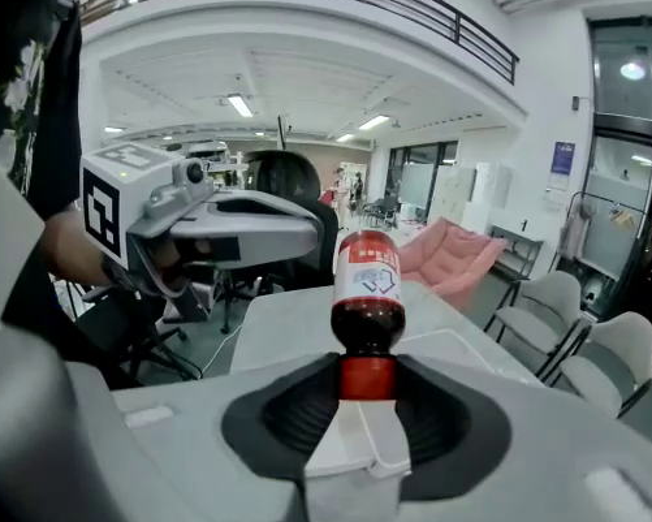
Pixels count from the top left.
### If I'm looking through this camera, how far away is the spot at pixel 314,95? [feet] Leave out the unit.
10.1

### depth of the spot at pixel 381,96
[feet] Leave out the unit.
8.5

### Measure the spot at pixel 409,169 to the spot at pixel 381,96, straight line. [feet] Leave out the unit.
9.3

